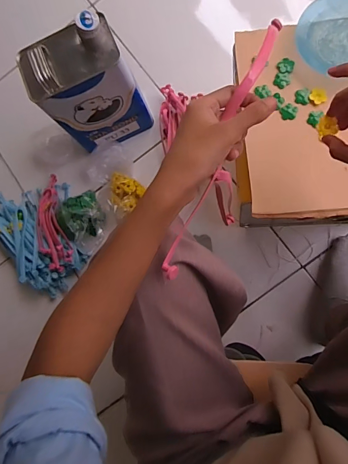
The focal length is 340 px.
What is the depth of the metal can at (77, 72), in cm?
67.0
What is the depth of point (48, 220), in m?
0.733
